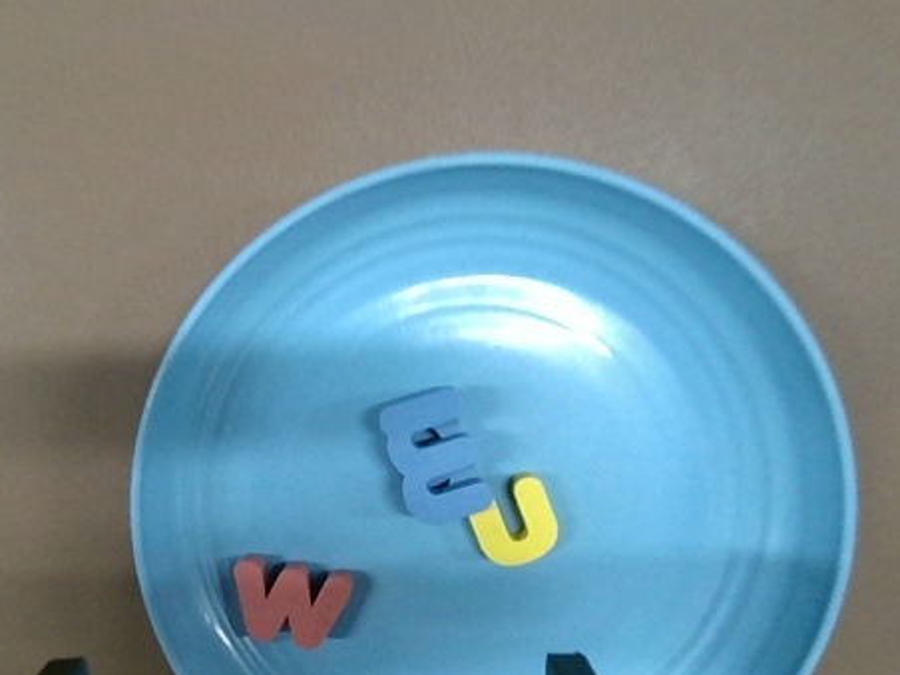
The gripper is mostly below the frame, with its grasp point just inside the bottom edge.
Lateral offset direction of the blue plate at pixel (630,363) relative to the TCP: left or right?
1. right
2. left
1
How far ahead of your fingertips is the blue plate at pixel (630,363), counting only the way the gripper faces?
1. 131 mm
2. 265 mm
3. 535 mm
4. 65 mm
4
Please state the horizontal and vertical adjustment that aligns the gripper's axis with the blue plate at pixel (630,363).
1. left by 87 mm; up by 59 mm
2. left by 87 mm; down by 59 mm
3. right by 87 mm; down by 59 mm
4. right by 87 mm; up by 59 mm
4
